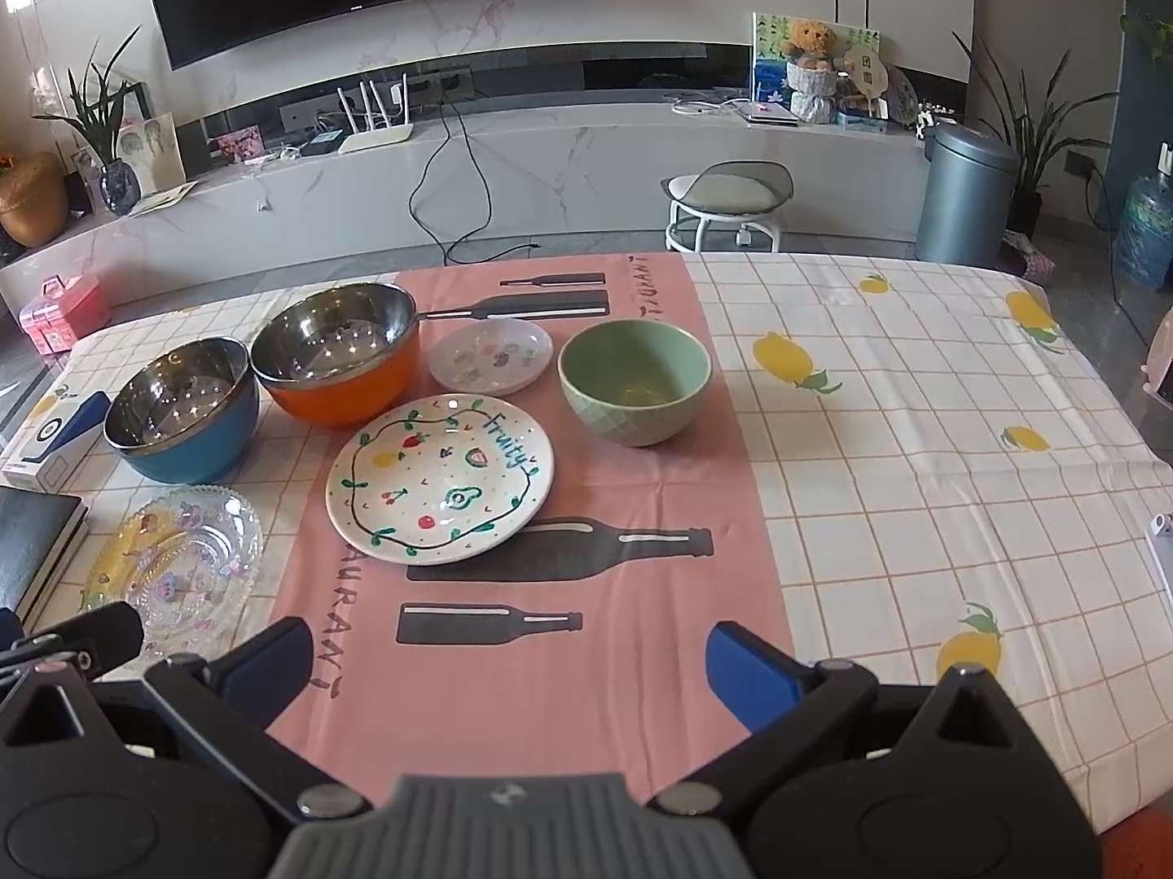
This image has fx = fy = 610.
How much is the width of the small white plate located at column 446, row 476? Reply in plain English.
Roughly 14.3 cm.
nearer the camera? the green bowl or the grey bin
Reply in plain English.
The nearer one is the green bowl.
